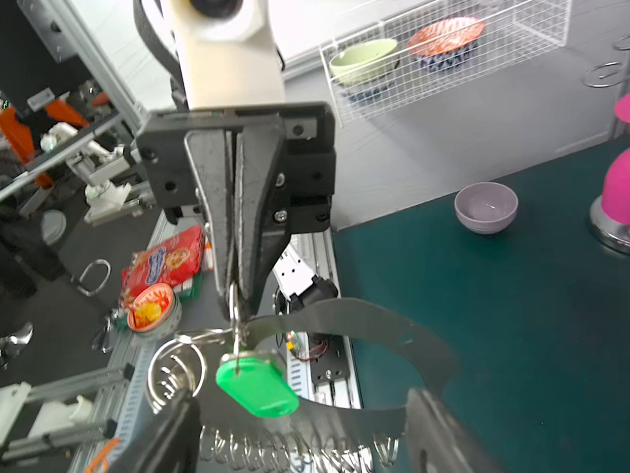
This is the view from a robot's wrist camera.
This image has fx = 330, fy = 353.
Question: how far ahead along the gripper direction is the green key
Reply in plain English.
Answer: Only counting the approach direction, the green key is forward of the fingertip plane by 2.3 cm.

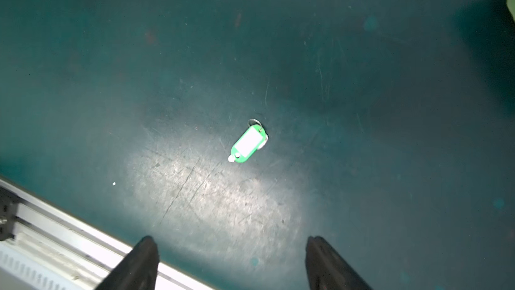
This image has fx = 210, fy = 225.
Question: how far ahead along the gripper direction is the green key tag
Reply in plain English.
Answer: Only counting the approach direction, the green key tag is forward of the fingertip plane by 15.5 cm.

